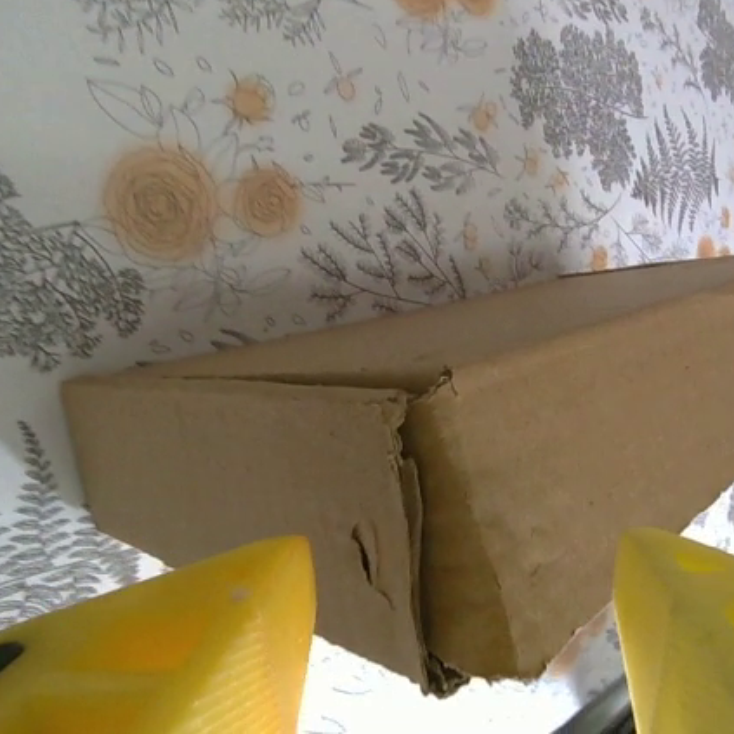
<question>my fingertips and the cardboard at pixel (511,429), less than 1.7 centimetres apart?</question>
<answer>Nope.</answer>
